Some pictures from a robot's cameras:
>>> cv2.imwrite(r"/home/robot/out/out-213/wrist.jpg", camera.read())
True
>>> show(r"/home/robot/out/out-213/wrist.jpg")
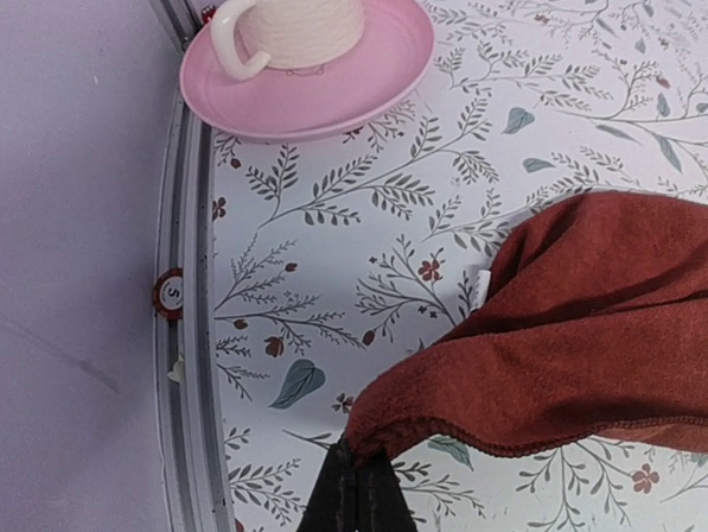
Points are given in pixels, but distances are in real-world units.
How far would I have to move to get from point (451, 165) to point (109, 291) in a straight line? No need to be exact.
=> 24 cm.
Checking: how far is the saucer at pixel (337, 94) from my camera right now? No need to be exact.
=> 27 cm.
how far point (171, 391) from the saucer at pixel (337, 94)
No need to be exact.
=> 24 cm.
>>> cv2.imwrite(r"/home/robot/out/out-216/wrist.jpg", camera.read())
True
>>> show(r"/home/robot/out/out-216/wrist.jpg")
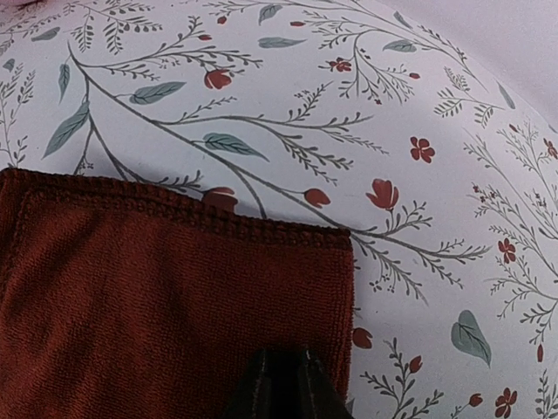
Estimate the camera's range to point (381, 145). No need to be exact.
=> 14 cm.
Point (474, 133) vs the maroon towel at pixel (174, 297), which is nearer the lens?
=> The maroon towel at pixel (174, 297).
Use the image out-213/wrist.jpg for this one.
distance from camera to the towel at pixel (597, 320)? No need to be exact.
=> 18 cm.
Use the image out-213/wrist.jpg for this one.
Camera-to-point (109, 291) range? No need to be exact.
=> 23 cm.
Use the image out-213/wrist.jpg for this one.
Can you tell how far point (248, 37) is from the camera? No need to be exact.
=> 26 cm.
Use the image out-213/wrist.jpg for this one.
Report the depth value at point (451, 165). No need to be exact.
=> 25 cm.
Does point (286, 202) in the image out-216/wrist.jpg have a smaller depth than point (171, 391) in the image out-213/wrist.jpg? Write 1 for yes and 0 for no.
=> 1
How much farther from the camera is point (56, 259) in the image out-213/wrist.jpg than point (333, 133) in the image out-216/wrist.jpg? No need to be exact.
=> 4 cm.
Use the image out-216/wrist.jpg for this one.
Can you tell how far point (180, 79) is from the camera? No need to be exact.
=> 15 cm.
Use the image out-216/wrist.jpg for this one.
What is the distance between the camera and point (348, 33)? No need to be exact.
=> 18 cm.
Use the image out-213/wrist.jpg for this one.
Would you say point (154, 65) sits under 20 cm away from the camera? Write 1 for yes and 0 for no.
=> 0
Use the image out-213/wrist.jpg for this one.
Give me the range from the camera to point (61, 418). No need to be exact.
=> 16 cm.
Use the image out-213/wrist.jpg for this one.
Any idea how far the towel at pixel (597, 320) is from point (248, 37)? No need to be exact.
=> 29 cm.
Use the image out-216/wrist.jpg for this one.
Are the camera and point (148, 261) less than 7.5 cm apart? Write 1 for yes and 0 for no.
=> 0
